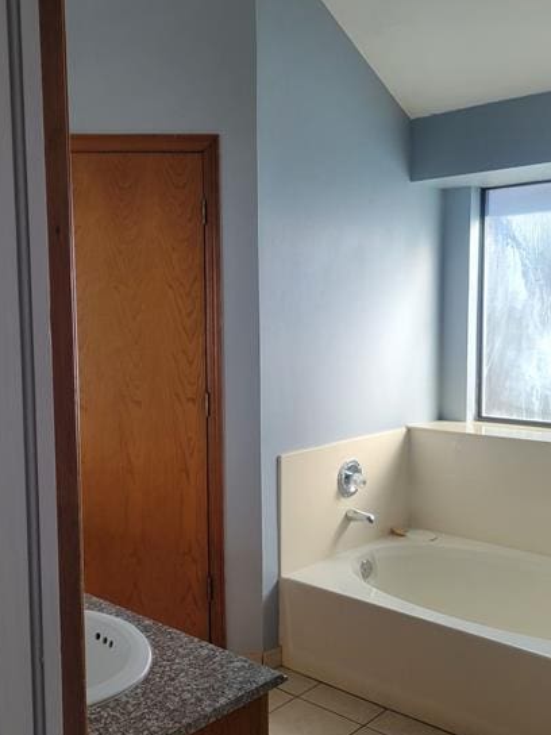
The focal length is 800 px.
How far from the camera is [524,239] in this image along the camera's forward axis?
401 centimetres

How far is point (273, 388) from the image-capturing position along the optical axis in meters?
3.13

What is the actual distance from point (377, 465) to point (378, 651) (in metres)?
0.97

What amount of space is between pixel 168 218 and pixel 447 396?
6.23ft

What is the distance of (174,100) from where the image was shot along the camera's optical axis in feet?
9.49

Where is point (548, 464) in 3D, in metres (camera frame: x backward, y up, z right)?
(-3.52, -0.42, 1.19)

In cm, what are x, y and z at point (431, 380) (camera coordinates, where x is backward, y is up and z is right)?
(-413, -7, 80)

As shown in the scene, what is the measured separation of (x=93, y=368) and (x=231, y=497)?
0.73 metres

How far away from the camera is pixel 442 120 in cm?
375

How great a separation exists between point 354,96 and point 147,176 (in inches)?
42.4

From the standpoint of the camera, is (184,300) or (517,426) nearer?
(184,300)

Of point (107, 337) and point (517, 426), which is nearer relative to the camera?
point (107, 337)

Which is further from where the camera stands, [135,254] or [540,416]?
[540,416]

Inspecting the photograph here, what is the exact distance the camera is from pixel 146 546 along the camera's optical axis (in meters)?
3.08

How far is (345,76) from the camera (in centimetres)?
342

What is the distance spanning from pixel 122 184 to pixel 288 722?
2.04 m

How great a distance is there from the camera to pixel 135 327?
9.81 ft

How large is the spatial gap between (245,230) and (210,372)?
548mm

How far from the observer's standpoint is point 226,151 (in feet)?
9.70

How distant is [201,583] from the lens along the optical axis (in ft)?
10.1

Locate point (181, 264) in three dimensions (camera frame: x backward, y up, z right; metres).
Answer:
(-2.99, 0.39, -0.35)
